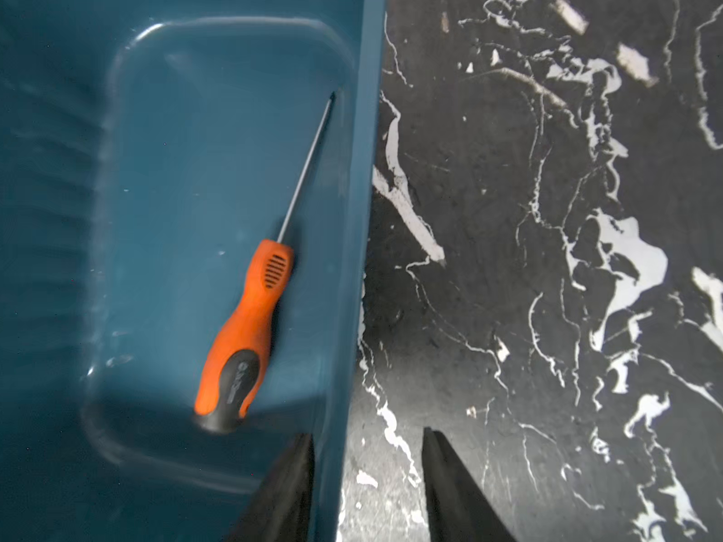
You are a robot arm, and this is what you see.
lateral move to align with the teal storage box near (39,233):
Left by 162 millimetres.
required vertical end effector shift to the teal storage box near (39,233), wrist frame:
Up by 38 millimetres.
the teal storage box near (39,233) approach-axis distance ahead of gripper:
77 millimetres.
